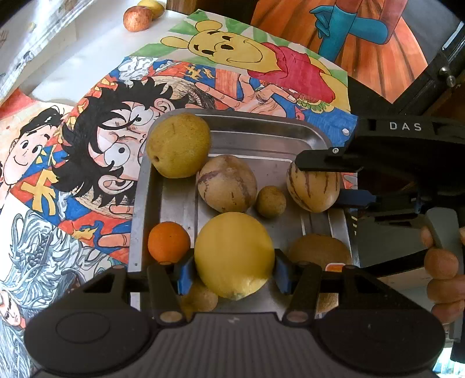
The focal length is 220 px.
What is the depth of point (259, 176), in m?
0.212
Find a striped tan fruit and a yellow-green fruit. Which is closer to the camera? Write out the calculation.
Striped tan fruit: at (314, 190), depth ~ 16.9 cm
Yellow-green fruit: at (233, 251), depth ~ 11.5 cm
Depths: 11.5 < 16.9
Closer: yellow-green fruit
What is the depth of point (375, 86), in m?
0.567
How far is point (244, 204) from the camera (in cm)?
17.0
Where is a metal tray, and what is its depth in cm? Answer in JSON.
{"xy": [268, 142], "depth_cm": 23.1}
